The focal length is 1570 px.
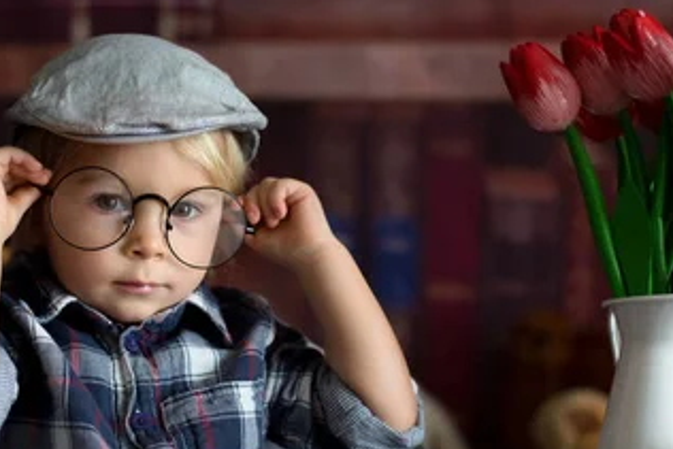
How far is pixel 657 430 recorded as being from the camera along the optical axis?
1.51m

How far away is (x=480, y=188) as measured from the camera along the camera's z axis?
2.77m

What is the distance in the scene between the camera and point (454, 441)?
2701 mm

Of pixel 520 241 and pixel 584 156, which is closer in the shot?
pixel 584 156

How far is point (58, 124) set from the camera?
1.40 m

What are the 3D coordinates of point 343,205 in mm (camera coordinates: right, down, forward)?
(13, -33, 2745)

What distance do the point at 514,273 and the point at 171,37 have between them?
729 mm

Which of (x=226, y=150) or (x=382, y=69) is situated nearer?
(x=226, y=150)

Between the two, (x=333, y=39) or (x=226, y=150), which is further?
(x=333, y=39)

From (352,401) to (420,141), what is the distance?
4.30ft

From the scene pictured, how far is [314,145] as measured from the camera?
2.74 metres

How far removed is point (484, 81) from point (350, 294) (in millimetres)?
1309

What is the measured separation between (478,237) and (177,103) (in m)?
1.43

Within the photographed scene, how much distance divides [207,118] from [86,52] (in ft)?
0.46

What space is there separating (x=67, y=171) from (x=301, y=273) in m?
0.24

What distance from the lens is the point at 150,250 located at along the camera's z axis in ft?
4.63

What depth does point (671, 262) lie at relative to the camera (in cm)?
155

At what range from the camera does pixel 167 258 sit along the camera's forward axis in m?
1.43

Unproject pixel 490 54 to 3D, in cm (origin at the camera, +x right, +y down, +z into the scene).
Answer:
(26, -29, 273)

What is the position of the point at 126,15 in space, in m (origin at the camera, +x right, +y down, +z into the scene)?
(-0.36, -0.36, 2.69)

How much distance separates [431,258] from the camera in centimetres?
278
